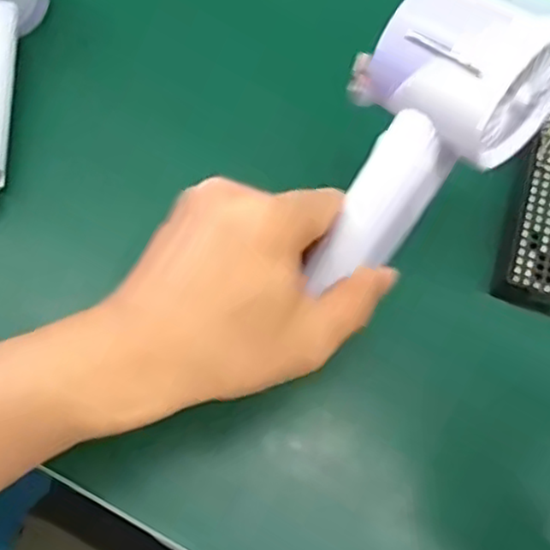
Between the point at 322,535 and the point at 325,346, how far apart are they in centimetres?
12.9

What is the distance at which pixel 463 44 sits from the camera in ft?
0.893

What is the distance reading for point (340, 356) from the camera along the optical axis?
1.558 feet

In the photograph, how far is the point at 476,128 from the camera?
0.277m

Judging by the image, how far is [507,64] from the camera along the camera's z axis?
0.266m

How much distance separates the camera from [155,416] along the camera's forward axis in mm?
277

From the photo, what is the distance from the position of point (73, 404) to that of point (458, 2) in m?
0.222

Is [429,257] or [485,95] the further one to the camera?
[429,257]

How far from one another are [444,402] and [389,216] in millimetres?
202

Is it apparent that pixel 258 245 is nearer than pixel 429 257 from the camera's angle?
Yes

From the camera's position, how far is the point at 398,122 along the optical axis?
0.305m

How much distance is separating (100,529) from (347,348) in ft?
1.331

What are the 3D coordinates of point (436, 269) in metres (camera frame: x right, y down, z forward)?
(0.108, -0.003, 0.467)

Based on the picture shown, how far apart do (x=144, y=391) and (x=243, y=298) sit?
5.5 centimetres

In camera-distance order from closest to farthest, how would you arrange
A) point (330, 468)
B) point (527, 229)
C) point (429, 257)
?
1. point (330, 468)
2. point (527, 229)
3. point (429, 257)

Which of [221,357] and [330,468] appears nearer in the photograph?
[221,357]

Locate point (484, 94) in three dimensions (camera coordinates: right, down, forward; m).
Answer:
(0.081, -0.070, 0.271)

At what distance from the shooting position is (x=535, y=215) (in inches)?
16.40

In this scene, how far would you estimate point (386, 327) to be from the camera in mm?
475

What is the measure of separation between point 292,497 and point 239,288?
14.6cm

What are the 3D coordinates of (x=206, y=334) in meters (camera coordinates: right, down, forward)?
(-0.027, 0.024, 0.269)

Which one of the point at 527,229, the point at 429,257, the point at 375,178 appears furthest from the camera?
the point at 429,257

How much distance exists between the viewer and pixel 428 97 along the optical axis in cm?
28.7
